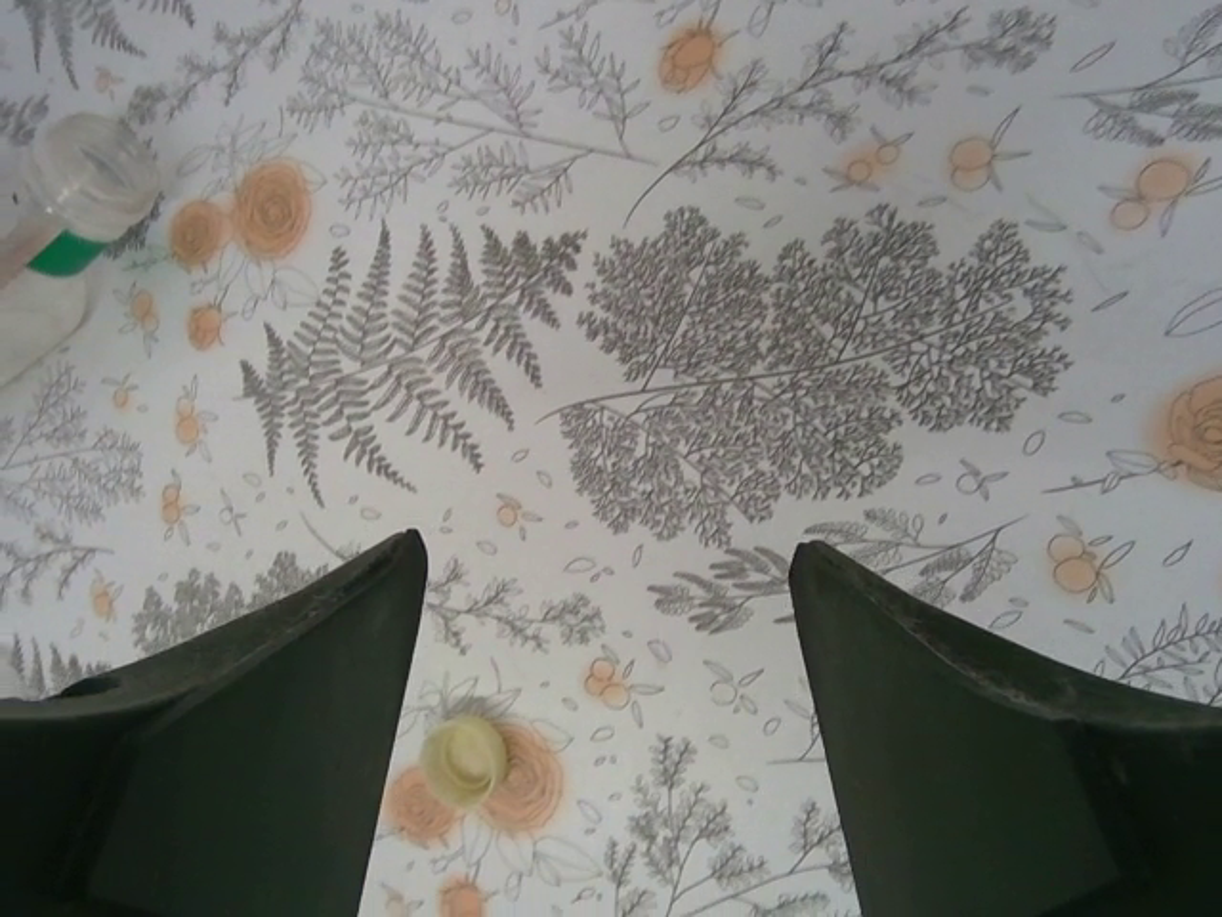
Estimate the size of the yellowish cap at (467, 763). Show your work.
Physical size: about 3.0 cm
Opposite edges: (434, 730), (494, 789)
Apparent size = sqrt((494 - 434)^2 + (789 - 730)^2) = 84 px
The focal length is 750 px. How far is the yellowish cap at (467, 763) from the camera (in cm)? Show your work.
Depth = focal length * physical size / apparent size = 750 * 3.0 / 84 = 26.8 cm
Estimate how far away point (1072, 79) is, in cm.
20.3
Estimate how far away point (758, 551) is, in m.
0.235
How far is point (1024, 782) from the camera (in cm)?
6.4
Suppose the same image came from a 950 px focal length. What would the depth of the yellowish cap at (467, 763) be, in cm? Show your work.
Depth = focal length * physical size / apparent size = 950 * 3.0 / 84 = 33.9 cm
